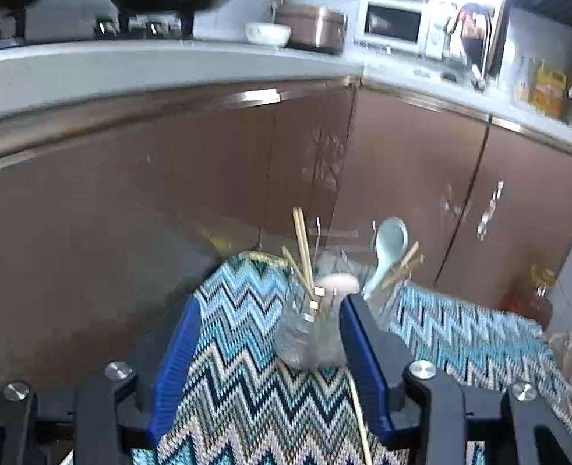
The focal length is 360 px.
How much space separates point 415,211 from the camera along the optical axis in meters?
1.183

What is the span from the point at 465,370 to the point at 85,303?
19.69 inches

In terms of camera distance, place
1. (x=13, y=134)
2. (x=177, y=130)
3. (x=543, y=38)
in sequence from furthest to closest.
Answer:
(x=543, y=38), (x=177, y=130), (x=13, y=134)

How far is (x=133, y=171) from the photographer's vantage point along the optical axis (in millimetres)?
341

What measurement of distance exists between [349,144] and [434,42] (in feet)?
2.322

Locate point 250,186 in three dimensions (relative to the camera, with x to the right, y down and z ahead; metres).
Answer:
(-0.061, -0.080, 0.615)

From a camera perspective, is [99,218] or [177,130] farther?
[177,130]

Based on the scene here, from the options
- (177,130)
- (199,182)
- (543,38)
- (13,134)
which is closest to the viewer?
(13,134)

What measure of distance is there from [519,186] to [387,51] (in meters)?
0.890

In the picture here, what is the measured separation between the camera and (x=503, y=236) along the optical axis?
1.069 meters

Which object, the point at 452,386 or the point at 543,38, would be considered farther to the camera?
the point at 543,38

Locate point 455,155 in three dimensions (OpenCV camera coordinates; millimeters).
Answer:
(551, -240, 1044)

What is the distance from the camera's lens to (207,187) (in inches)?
19.29

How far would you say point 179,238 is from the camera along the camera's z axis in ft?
1.529

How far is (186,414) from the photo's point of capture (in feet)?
1.106

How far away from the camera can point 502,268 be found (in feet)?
3.643

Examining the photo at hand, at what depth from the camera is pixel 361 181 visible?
1225mm

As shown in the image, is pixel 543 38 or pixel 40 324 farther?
pixel 543 38

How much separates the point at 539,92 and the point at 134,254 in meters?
1.632

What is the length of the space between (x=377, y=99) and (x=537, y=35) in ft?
3.121

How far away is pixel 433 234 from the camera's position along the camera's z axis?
1.184 metres

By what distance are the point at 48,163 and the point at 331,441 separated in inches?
15.07

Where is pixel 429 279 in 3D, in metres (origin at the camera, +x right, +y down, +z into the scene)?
(0.537, 0.183, 1.258)
